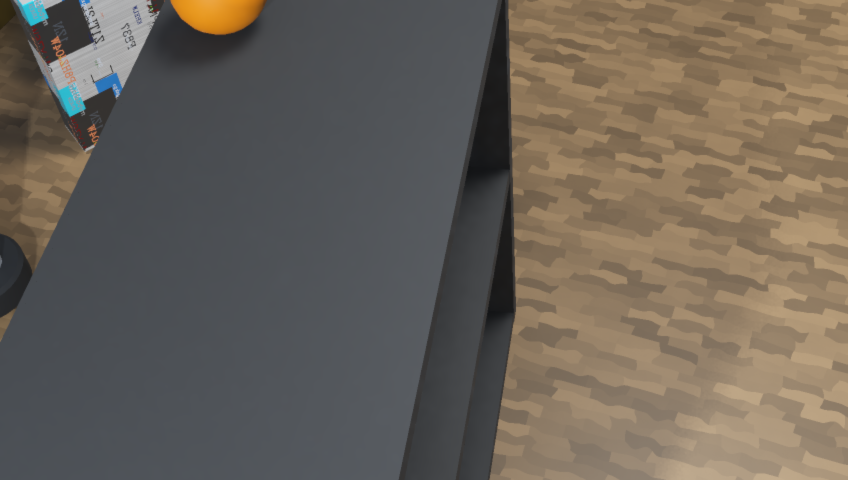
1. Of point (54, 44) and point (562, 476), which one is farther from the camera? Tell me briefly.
That's point (54, 44).
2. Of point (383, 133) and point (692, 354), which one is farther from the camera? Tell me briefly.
That's point (692, 354).
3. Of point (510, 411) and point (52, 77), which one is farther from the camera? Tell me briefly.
That's point (52, 77).
